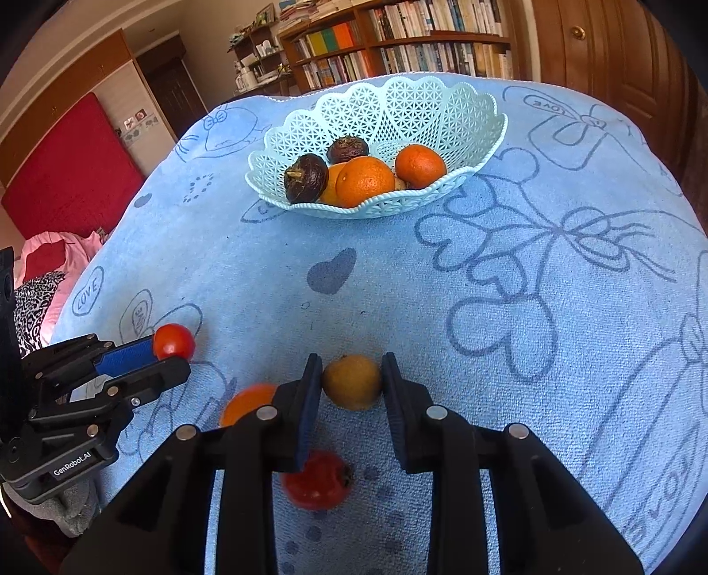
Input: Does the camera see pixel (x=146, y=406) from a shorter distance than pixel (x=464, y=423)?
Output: No.
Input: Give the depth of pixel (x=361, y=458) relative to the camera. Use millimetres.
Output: I'd estimate 107 millimeters.
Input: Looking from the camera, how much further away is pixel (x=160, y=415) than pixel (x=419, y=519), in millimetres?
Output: Something like 59 millimeters.
